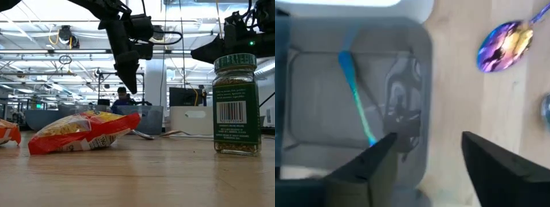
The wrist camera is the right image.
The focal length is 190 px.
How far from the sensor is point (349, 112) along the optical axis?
9.22 inches

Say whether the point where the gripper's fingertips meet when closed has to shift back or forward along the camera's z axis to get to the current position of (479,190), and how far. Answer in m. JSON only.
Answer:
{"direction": "back", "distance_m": 0.025}

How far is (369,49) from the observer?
0.741ft

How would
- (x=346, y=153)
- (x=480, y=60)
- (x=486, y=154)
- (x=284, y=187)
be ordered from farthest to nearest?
(x=346, y=153) > (x=480, y=60) > (x=486, y=154) > (x=284, y=187)

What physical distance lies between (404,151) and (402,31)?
0.468 feet

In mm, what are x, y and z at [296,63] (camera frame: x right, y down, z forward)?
(-150, -51, 237)

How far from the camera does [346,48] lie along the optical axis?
22.5cm

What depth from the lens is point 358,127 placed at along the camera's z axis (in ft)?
0.767

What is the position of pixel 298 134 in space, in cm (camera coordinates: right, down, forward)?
(-15.1, 4.1, 24.2)

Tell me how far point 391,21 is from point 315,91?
0.435 ft

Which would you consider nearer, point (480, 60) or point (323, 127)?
point (480, 60)

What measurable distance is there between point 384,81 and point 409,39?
59 mm

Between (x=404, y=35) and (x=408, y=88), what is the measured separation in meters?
0.063

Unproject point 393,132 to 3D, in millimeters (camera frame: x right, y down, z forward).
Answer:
(-24, 35, 229)

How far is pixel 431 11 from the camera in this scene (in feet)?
0.720

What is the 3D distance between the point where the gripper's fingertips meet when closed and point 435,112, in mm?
116

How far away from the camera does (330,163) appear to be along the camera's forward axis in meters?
0.238

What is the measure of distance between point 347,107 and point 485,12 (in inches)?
7.88

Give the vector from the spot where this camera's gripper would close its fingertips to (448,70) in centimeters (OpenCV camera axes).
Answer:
(3.3, -5.9, 11.1)

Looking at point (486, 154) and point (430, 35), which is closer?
point (486, 154)

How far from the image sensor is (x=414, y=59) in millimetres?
224

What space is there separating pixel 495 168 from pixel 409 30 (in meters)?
0.190

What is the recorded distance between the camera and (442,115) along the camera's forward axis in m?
0.223

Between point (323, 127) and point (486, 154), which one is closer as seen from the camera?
point (486, 154)

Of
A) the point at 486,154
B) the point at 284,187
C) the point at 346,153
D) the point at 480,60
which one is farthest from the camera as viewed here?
the point at 346,153

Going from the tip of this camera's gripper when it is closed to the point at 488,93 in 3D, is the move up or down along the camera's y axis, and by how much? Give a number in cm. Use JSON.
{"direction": "up", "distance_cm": 3.2}

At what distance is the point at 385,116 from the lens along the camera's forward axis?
0.753 feet
